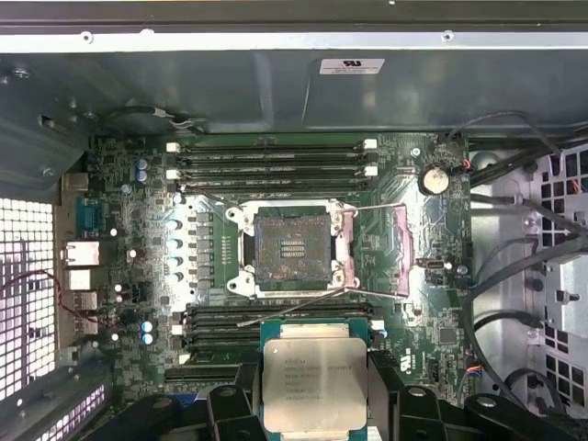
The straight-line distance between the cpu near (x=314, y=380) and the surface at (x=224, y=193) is 178 mm.
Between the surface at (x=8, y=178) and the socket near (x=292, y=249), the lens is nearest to the surface at (x=8, y=178).
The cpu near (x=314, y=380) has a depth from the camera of 143 mm.
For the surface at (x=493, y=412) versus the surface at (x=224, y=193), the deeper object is the surface at (x=224, y=193).
